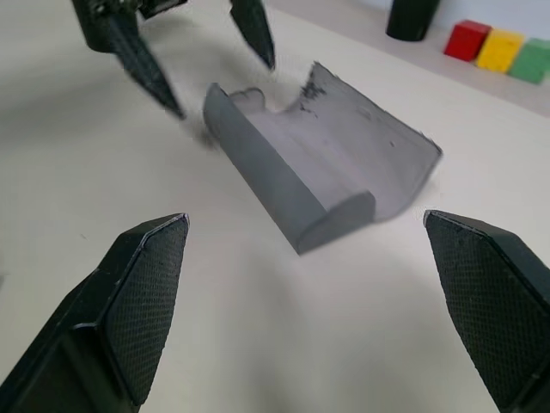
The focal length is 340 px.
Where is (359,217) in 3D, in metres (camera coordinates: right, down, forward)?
(0.056, 0.008, 0.216)

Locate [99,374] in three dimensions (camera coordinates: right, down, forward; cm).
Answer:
(-3.0, 3.0, 5.8)

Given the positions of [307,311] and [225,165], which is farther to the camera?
[225,165]

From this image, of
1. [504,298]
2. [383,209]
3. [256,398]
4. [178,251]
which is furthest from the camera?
[383,209]

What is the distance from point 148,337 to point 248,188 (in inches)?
6.89

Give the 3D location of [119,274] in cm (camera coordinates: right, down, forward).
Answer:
(-2.9, 1.3, 6.3)

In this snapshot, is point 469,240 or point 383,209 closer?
point 469,240

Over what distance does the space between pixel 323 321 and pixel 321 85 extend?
8.57 inches

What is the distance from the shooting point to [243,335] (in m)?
0.157

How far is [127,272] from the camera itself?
6.4cm

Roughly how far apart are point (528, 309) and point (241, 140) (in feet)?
0.661

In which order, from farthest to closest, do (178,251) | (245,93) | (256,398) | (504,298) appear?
(245,93), (256,398), (178,251), (504,298)

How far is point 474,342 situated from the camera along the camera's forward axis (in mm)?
75

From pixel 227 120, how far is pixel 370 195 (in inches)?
4.54

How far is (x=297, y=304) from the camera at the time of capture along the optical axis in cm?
17.2

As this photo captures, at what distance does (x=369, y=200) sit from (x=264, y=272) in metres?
0.083

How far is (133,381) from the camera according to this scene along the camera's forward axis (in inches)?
2.54

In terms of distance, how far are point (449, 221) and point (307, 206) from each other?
11.3cm

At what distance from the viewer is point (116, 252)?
0.228 feet

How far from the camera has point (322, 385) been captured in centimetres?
14.0

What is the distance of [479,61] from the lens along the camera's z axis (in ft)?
1.488

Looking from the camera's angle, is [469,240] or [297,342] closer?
[469,240]

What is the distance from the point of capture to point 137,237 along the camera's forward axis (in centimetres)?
7.4
